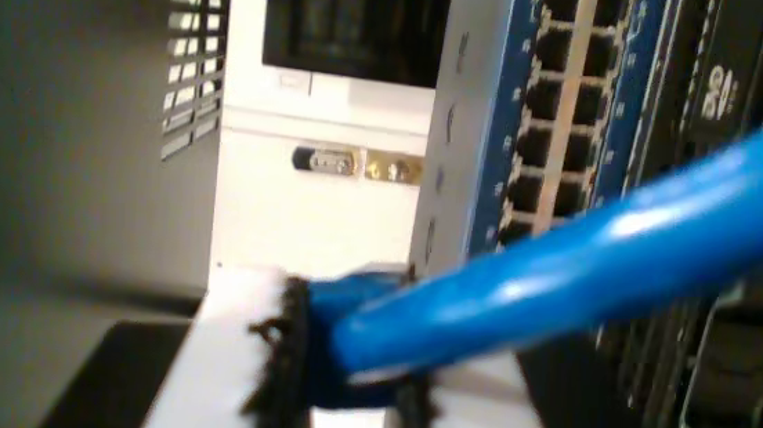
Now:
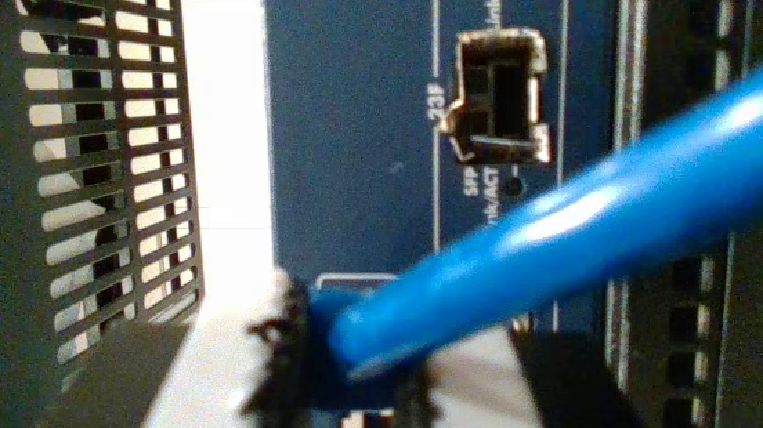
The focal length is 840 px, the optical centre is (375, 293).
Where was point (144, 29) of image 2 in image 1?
out of view
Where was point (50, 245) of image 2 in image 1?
[172, 14]
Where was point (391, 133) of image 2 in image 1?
out of view
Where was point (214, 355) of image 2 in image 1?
moved
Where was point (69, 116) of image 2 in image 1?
out of view
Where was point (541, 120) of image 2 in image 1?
out of view
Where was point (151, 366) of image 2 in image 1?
on the gripper
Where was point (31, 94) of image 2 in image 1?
out of view
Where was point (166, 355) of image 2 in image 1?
on the gripper
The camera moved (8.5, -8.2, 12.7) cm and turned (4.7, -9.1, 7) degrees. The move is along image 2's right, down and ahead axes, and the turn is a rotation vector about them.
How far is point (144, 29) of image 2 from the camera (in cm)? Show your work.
Same point in image 1: out of view, so can't triangulate
Depth: about 48.3 cm
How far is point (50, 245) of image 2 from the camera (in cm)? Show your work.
Same point in image 1: (172, 14)
Lens distortion: small
Without the rotation = (172, 14) rotated by (-4.7, 9.1, -7) degrees = (285, 112)
Parallax in x = 285 - 50 = 235 px
Pixels from centre = 285 - 375 = -90 px
Depth = (focal length * move right - pixels from centre * move ahead) / parallax = (840 * 8.5 - (-90) * 12.7) / 235 = (7140 - (-1143)) / 235 = 8283 / 235 = 35.2 cm
